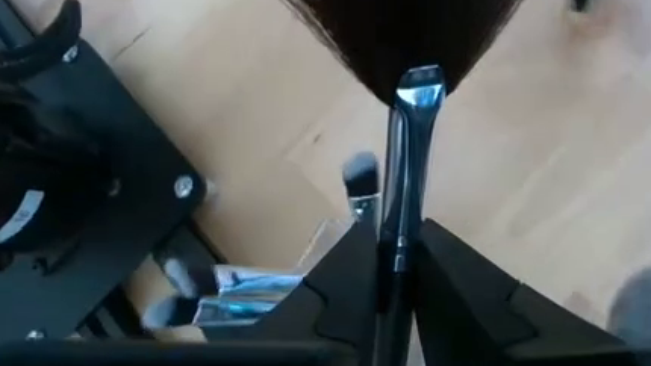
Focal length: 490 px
(1) What depth would a depth sensor at the camera report for the silver ferrule @ (408, 180)? Reply in plain English.
Solution: The silver ferrule @ (408, 180) sits about 92 mm away.
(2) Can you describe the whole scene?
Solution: The camera looks down past black gripper fingers that hold brushes, one of which has a large dark head of bristles. Below is a light wooden surface with more brushes on it or above it. A black piece of equipment with shiny bolts is on the left.
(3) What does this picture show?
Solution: A black gripper is holding brushes above a light wooden surface, with more brushes and some black equipment nearby.
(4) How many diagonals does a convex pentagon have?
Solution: A convex pentagon has five diagonals.
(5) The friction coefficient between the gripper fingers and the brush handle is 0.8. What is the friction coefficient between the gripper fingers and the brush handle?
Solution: The friction coefficient is 0.8.
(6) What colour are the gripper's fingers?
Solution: The gripper's fingers are black.
(7) Camera-to-spot at (464, 29) range? Reply in plain English.
Solution: I'd say 88 mm.
